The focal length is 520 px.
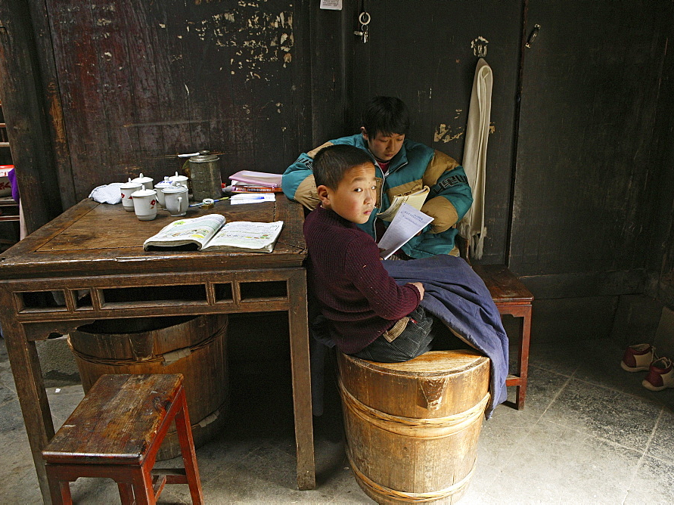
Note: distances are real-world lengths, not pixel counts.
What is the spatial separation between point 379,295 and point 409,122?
3.40ft

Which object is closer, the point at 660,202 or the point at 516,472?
the point at 516,472

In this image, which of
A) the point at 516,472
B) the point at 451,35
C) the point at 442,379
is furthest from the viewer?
the point at 451,35

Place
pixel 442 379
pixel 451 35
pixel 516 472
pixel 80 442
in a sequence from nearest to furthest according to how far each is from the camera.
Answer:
pixel 80 442 < pixel 442 379 < pixel 516 472 < pixel 451 35

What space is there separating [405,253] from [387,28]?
4.10 ft

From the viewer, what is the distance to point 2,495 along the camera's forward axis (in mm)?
2284

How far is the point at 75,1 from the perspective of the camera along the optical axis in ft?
8.81

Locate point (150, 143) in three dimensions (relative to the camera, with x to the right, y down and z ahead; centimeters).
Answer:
(-105, -62, 293)

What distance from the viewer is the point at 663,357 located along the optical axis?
10.00 feet

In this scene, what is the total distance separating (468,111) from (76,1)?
7.22ft

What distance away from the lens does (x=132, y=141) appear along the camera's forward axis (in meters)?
2.92

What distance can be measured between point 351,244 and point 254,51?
5.03ft

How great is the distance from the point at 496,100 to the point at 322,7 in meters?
1.14

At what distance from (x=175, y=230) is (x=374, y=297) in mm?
831

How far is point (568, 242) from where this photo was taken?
133 inches

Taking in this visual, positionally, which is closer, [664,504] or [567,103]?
[664,504]

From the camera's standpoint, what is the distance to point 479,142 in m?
3.04

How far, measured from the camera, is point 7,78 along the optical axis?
271 centimetres

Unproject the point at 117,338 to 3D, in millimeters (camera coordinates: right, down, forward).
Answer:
(-913, 357, 2158)

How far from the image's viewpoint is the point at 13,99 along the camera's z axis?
8.98ft

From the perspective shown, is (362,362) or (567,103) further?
(567,103)

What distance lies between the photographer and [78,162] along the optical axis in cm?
294

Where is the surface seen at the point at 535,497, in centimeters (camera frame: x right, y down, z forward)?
(85, 105, 222)
